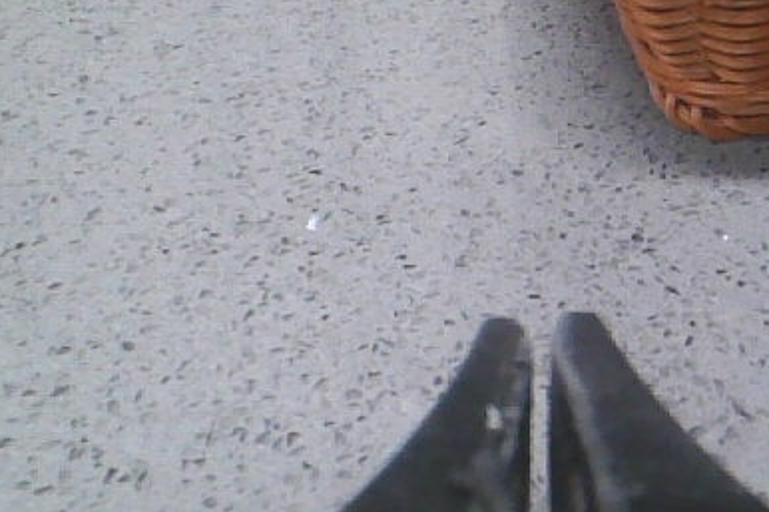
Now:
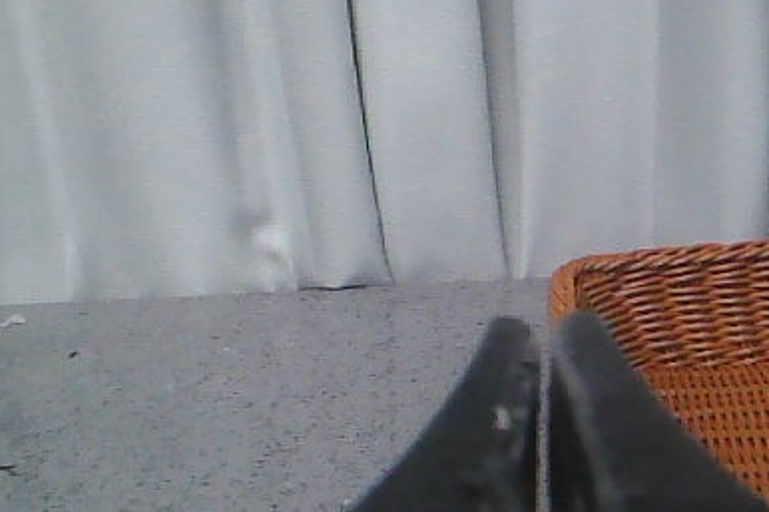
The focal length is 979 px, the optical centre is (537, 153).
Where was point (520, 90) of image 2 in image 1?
out of view
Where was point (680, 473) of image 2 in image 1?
on the gripper
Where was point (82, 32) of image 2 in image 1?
out of view
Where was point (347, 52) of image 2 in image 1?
out of view
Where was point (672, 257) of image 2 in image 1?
out of view
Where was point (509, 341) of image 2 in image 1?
on the gripper
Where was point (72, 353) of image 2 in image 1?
out of view
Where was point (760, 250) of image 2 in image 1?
out of view
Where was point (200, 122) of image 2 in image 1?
out of view
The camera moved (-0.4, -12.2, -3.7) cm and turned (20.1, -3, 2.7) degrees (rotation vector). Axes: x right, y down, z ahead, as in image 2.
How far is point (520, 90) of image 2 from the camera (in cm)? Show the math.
Match in image 1: out of view, so can't triangulate
Depth by eye ≈ 65.2 cm
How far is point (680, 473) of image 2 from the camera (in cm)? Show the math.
Match in image 1: it moves with the camera, so can't triangulate
Depth by eye ≈ 7.7 cm
